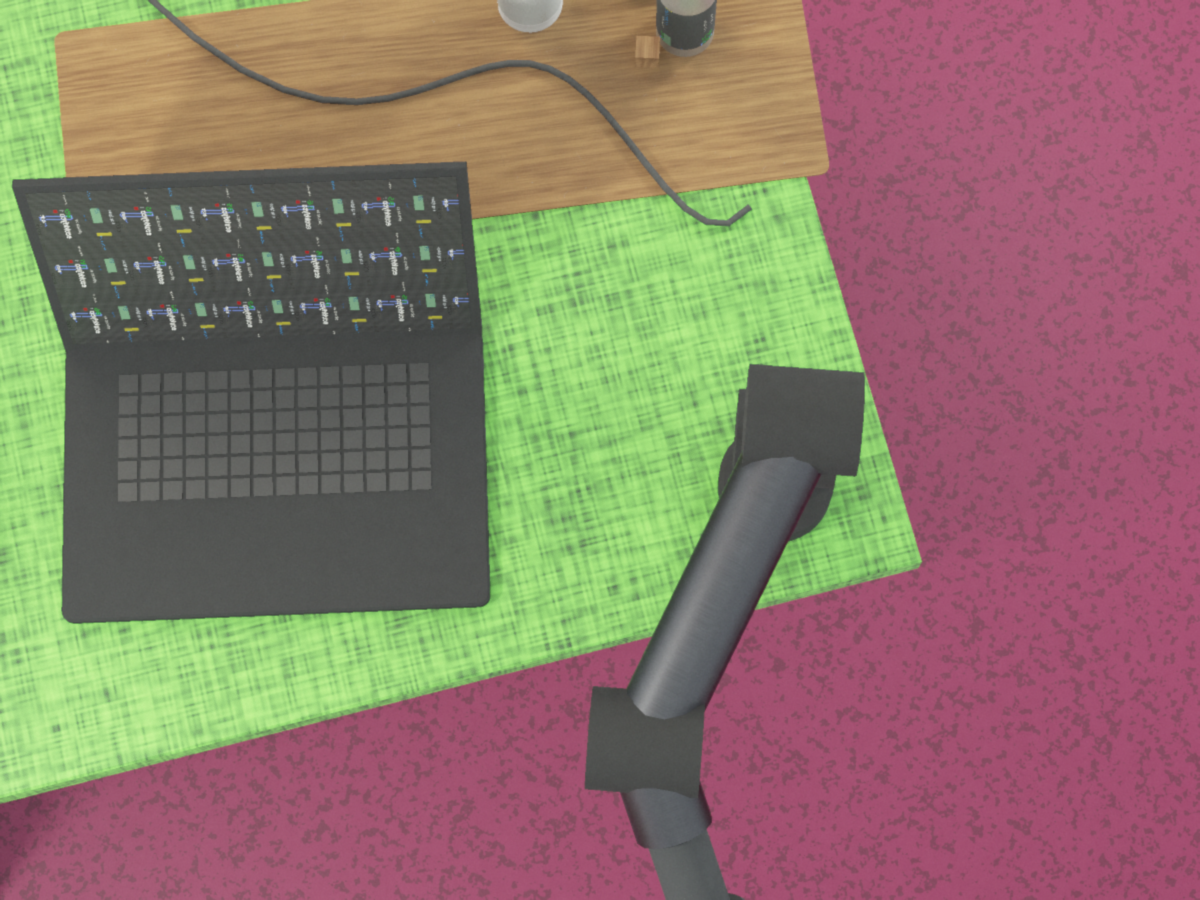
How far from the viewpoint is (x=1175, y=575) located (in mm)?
2784

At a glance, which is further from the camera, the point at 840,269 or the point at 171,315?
the point at 840,269

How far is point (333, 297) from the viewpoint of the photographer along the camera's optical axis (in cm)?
213.2

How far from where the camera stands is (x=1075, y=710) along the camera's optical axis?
2746 millimetres

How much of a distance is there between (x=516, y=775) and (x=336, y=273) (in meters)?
0.807

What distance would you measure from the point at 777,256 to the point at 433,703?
773 mm

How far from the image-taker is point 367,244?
2.075 m

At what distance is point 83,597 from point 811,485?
68.3 centimetres

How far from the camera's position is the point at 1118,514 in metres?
2.803

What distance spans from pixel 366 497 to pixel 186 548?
156 millimetres

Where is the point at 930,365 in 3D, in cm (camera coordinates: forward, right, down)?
(284.9, 36.8, -9.4)

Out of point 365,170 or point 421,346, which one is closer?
point 365,170

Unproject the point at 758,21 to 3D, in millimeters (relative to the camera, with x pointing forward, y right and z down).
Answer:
(2268, 141, -380)

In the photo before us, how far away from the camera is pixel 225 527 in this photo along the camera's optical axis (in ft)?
7.016

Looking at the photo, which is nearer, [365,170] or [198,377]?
[365,170]

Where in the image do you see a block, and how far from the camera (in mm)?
[647,51], 2238 mm

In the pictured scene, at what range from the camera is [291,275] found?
210.5cm

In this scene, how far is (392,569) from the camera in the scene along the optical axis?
83.78 inches
